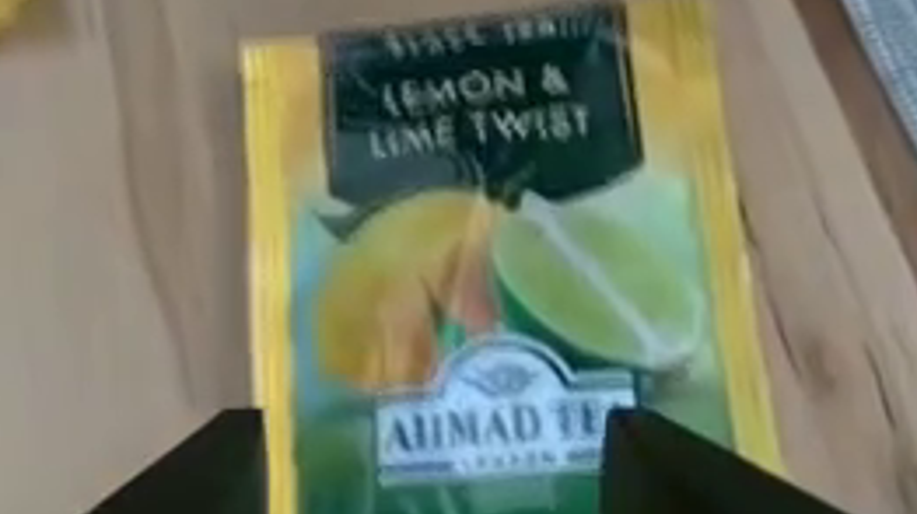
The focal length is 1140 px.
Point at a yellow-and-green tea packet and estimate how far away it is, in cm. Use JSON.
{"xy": [502, 291], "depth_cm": 14.3}
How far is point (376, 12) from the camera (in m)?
0.17
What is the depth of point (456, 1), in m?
0.16
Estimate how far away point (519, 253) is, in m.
0.14
